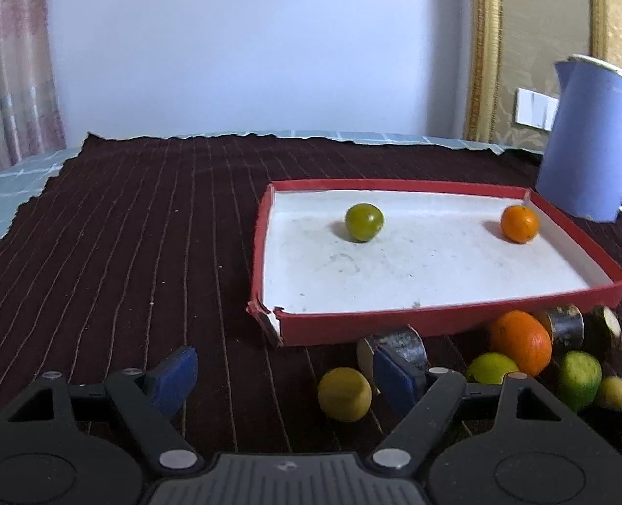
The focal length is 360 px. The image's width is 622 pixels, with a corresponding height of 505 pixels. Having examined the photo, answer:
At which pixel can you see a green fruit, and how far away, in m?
[364, 222], 0.316 m

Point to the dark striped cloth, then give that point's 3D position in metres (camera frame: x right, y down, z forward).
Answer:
(119, 257), at (-0.171, 0.004, 0.295)

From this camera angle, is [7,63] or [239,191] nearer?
[239,191]

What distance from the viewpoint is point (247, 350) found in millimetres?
216

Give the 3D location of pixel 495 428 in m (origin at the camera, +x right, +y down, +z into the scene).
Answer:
(0.042, 0.038, 0.067)

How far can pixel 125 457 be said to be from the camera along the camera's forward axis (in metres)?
0.055

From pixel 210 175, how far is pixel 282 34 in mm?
573

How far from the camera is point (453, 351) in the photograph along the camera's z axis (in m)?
0.217

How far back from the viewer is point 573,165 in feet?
1.338

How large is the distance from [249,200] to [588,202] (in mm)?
464

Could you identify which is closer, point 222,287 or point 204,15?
point 222,287

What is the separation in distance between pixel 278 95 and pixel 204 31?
274 millimetres

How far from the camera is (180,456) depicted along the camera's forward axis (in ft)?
0.196

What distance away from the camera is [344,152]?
1.839ft

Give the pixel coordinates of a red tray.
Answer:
(435, 325)

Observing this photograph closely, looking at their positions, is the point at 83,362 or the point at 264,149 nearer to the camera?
the point at 83,362

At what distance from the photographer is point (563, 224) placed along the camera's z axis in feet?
1.077

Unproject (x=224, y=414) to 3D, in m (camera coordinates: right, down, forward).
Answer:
(-0.044, 0.084, 0.172)

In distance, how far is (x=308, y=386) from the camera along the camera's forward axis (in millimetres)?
193

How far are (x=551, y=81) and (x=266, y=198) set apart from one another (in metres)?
0.844

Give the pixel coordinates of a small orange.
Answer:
(518,223)
